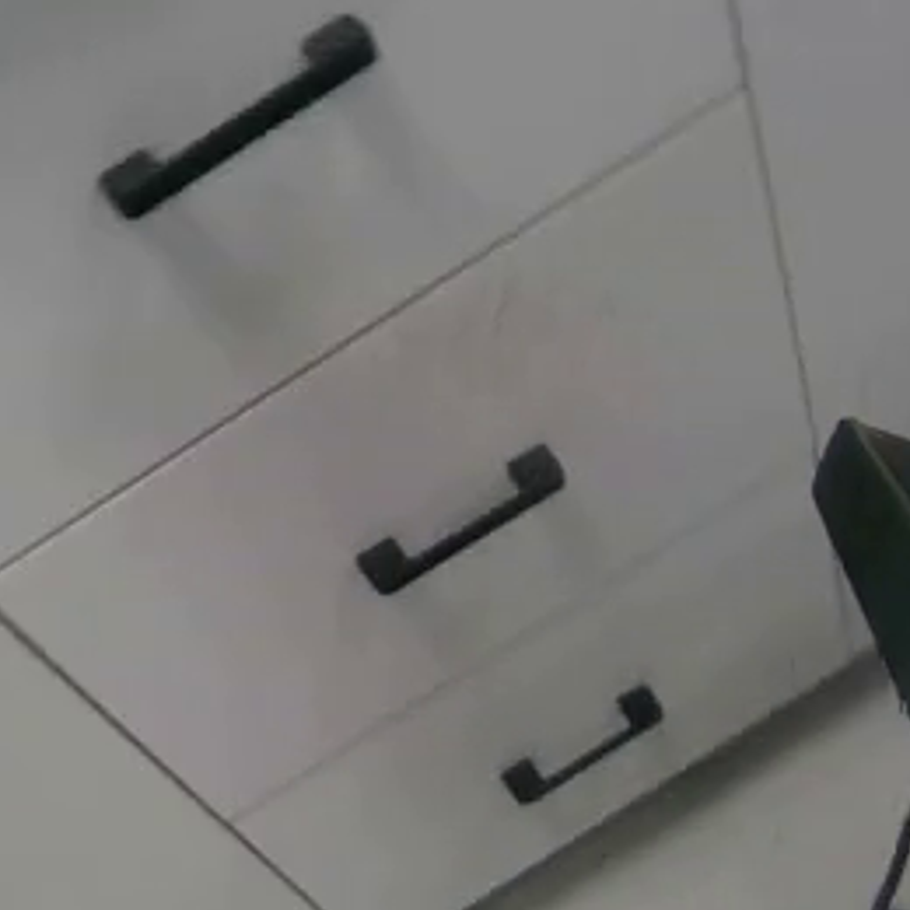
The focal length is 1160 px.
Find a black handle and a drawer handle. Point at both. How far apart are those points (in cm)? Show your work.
Black handle: pixel (526, 785), depth ~ 66.0 cm
Drawer handle: pixel (138, 183), depth ~ 36.4 cm
Difference in the image plane ~ 31.1 cm
Depth difference = 66.0 - 36.4 = 29.6 cm
Straight-line distance = sqrt(difference in the image plane**2 + depth difference**2) = sqrt(31.1**2 + 29.6**2) = 42.9 cm
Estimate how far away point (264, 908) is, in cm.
65.7
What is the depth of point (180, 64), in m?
0.365
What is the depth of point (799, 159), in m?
0.484
